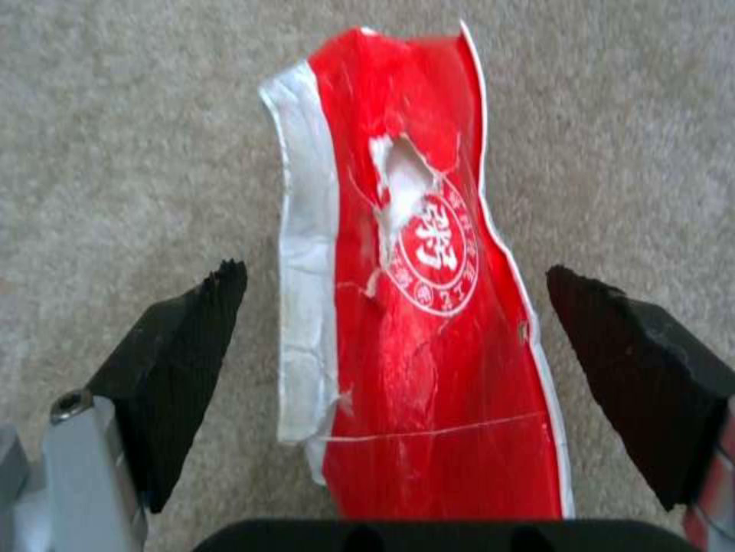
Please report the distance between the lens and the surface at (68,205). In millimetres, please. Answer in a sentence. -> Its depth is about 160 millimeters.
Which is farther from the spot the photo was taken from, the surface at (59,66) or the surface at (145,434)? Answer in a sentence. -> I'd go with the surface at (59,66).
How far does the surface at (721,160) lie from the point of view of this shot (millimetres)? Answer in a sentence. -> That's 179 millimeters.
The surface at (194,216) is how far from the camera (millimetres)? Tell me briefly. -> 161 millimeters.
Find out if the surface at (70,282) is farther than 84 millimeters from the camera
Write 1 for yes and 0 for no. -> 1
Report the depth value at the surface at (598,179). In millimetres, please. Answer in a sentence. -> It's about 173 millimeters away.
